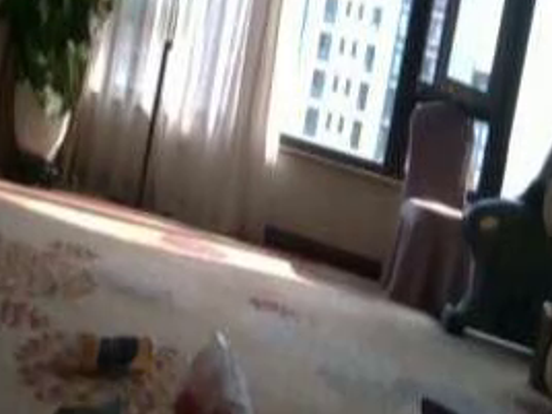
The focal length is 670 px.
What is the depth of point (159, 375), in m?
1.634
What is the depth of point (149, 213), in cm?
404.1
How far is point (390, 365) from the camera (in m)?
2.303
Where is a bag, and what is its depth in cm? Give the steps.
Pixel: (215, 412)
Opposite edges: (176, 403), (250, 403)
Size in the image = 250 - 176 = 74 px
Actual size ≈ 14.3 cm
Distance from the camera = focal length * actual size / size in the image = 670 * 14.3 / 74 = 129.5 cm
